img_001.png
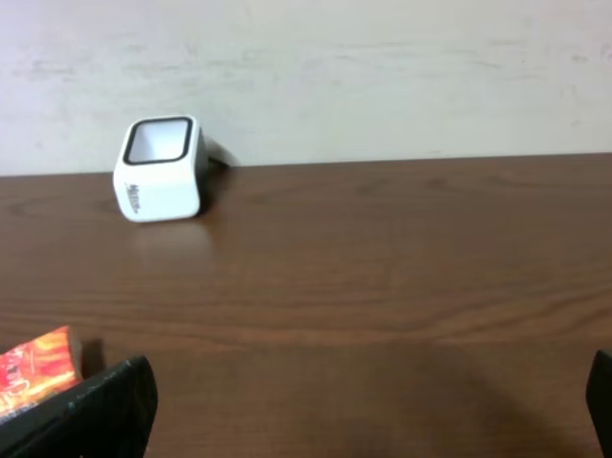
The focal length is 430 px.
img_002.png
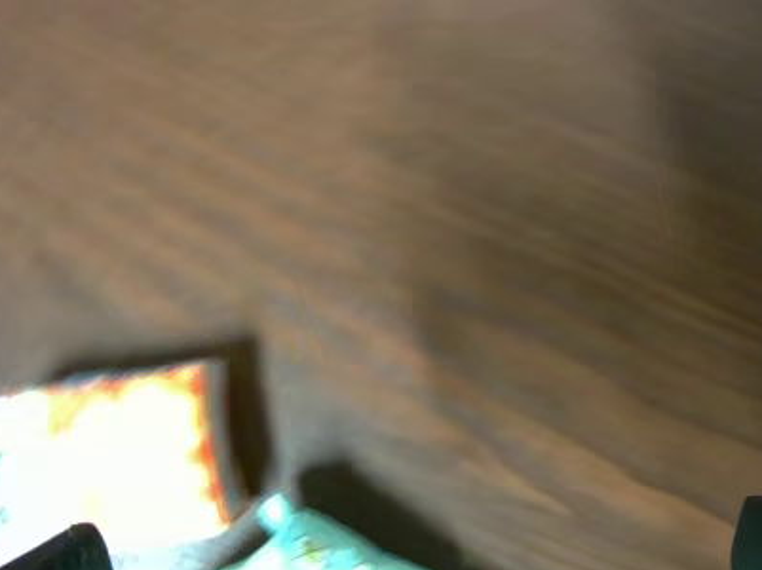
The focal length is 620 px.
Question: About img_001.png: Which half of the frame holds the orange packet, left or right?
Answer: left

